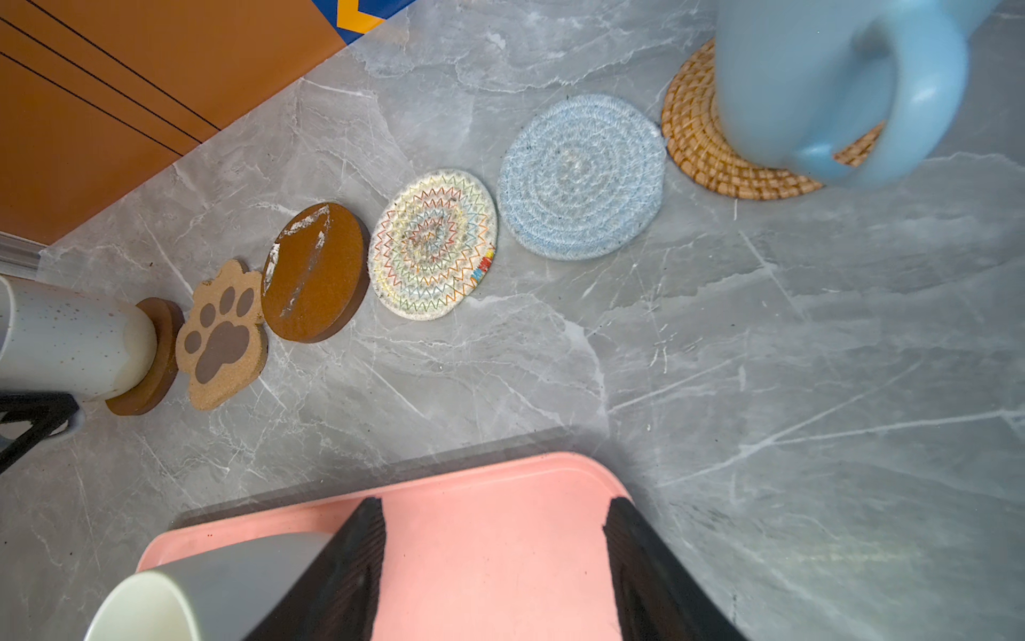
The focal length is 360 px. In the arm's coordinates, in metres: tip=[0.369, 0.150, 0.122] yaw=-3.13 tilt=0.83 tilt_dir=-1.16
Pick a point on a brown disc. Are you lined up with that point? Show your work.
Brown disc: pixel (315, 270)
Where the gripper would land, going straight down: (574, 468)
Error right in the image ≈ -0.197 m
Error up in the image ≈ 0.130 m
Image right, in the arm's axes = (cos(yaw), sin(yaw)) = (cos(-3.13), sin(-3.13)) = (-1.000, -0.012)
Image up, in the arm's axes = (-sin(yaw), cos(yaw)) = (0.012, -1.000)
Move = error right × image right + error up × image up = -0.197 × (-1.000, -0.012) + 0.130 × (0.012, -1.000) = (0.199, -0.128) m
New position = tip + move = (0.369, 0.150) + (0.199, -0.128) = (0.568, 0.022) m
Length of the move = √(0.199² + (-0.128)²) = 0.237 m
Lined up (within 0.02 m)? 0.237 ≥ 0.02, so no
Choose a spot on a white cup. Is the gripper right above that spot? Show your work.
White cup: pixel (76, 341)
Where the gripper would land, going straight down: (574, 468)
Error right in the image ≈ -0.376 m
Error up in the image ≈ 0.079 m
Image right, in the arm's axes = (cos(yaw), sin(yaw)) = (cos(-3.13), sin(-3.13)) = (-1.000, -0.012)
Image up, in the arm's axes = (-sin(yaw), cos(yaw)) = (0.012, -1.000)
Move = error right × image right + error up × image up = -0.376 × (-1.000, -0.012) + 0.079 × (0.012, -1.000) = (0.377, -0.074) m
New position = tip + move = (0.369, 0.150) + (0.377, -0.074) = (0.746, 0.076) m
Length of the move = √(0.377² + (-0.074)²) = 0.384 m
Lined up (within 0.02 m)? 0.384 ≥ 0.02, so no
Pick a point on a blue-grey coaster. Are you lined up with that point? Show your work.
Blue-grey coaster: pixel (582, 174)
Where the gripper would land, going straight down: (574, 468)
Error right in the image ≈ 0.014 m
Error up in the image ≈ 0.160 m
Image right, in the arm's axes = (cos(yaw), sin(yaw)) = (cos(-3.13), sin(-3.13)) = (-1.000, -0.012)
Image up, in the arm's axes = (-sin(yaw), cos(yaw)) = (0.012, -1.000)
Move = error right × image right + error up × image up = 0.014 × (-1.000, -0.012) + 0.160 × (0.012, -1.000) = (-0.012, -0.160) m
New position = tip + move = (0.369, 0.150) + (-0.012, -0.160) = (0.357, -0.010) m
Length of the move = √((-0.012)² + (-0.160)²) = 0.160 m
Lined up (within 0.02 m)? 0.160 ≥ 0.02, so no
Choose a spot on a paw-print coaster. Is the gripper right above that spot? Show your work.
Paw-print coaster: pixel (222, 339)
Where the gripper would land, going straight down: (574, 468)
Error right in the image ≈ -0.304 m
Error up in the image ≈ 0.088 m
Image right, in the arm's axes = (cos(yaw), sin(yaw)) = (cos(-3.13), sin(-3.13)) = (-1.000, -0.012)
Image up, in the arm's axes = (-sin(yaw), cos(yaw)) = (0.012, -1.000)
Move = error right × image right + error up × image up = -0.304 × (-1.000, -0.012) + 0.088 × (0.012, -1.000) = (0.305, -0.084) m
New position = tip + move = (0.369, 0.150) + (0.305, -0.084) = (0.674, 0.066) m
Length of the move = √(0.305² + (-0.084)²) = 0.316 m
Lined up (within 0.02 m)? 0.316 ≥ 0.02, so no
